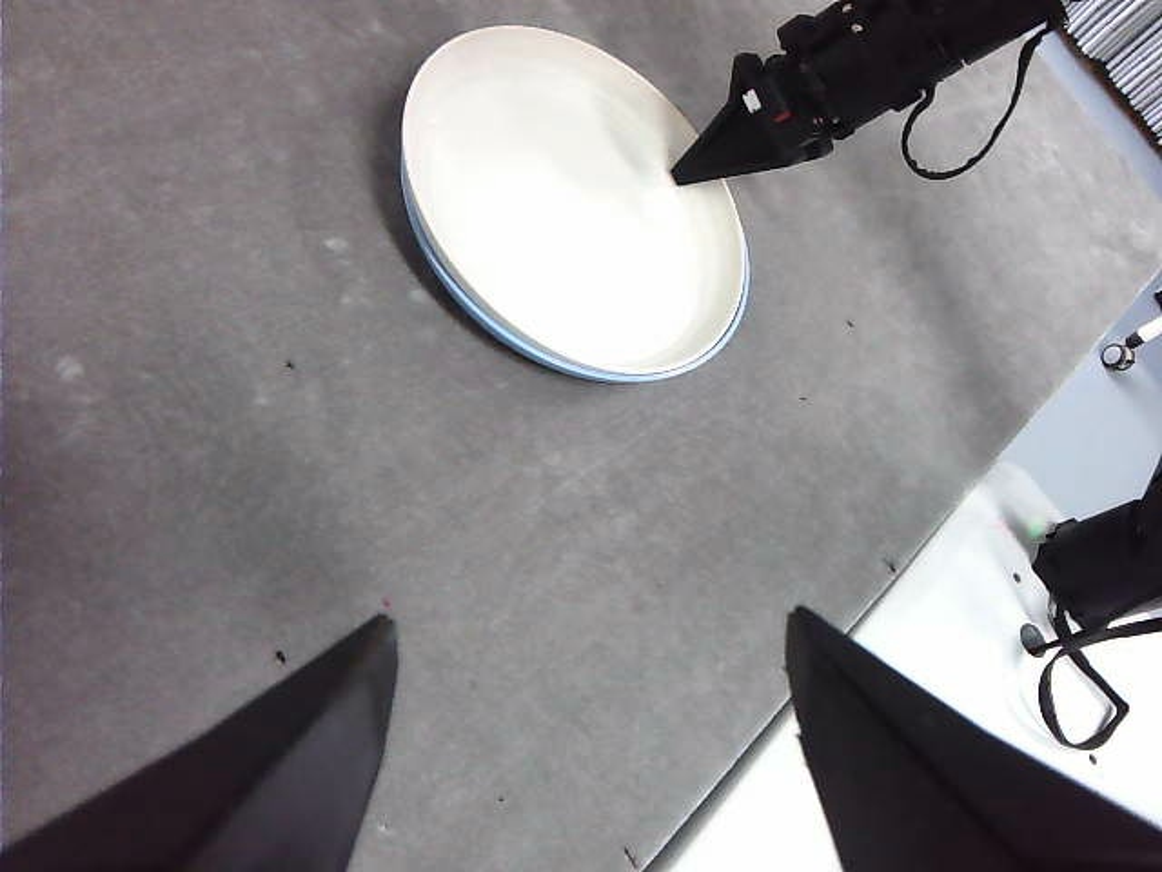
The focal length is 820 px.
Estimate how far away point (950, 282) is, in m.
0.602
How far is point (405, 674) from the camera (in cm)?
32.2
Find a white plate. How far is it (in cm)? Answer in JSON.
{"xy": [554, 222], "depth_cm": 44.9}
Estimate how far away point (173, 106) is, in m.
0.376
